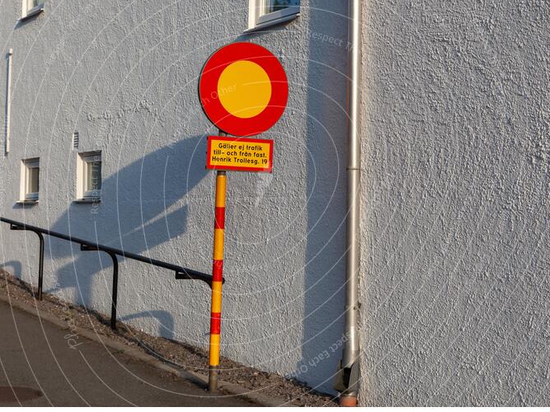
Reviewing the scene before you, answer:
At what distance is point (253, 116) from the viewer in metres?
6.23

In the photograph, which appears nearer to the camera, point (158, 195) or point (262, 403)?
point (262, 403)

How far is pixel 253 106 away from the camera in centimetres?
620

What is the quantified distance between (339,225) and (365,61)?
49.4 inches

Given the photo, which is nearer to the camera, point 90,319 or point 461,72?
point 461,72

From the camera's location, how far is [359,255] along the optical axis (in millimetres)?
6072

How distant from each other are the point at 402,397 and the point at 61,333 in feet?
14.1

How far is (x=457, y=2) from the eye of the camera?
535cm

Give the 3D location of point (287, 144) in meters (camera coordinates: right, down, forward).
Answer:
(0.10, -0.52, 6.84)

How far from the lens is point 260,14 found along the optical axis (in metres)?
7.35

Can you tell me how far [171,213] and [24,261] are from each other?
3.99 meters

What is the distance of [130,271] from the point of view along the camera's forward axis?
8.98 m

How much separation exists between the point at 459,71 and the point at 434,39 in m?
0.34

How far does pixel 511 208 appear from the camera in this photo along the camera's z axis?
194 inches

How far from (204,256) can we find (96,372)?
148 cm

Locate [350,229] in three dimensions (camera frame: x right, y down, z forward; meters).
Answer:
(0.56, 0.18, 6.05)

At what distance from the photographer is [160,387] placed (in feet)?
21.7

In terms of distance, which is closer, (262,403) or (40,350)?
(262,403)

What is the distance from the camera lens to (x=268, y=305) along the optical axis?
6.98m

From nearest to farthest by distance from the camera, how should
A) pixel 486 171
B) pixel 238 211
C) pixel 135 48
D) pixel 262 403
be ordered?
1. pixel 486 171
2. pixel 262 403
3. pixel 238 211
4. pixel 135 48

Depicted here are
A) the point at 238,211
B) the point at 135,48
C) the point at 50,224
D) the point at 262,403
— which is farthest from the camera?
the point at 50,224

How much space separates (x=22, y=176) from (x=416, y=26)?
25.1 feet

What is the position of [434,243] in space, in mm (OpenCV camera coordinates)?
(1073, 253, 5469)
